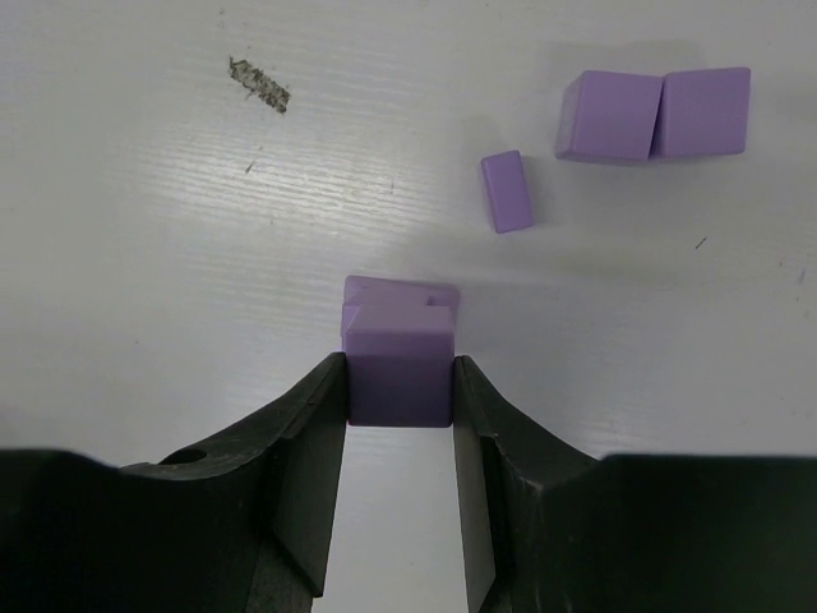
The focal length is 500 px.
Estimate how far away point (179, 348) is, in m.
0.245
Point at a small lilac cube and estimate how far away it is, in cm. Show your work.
Position in the image: (503, 169)
Opposite edges: (500, 153), (515, 230)
Span in pixels = √((515 − 500)² + (230 − 153)²) = 78 px
True span ≈ 3.0 cm
Distance = focal length × true span ÷ span in pixels = 500 × 3.0 ÷ 78 = 19.2 cm
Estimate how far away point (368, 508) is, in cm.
25.6
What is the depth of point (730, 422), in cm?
23.4
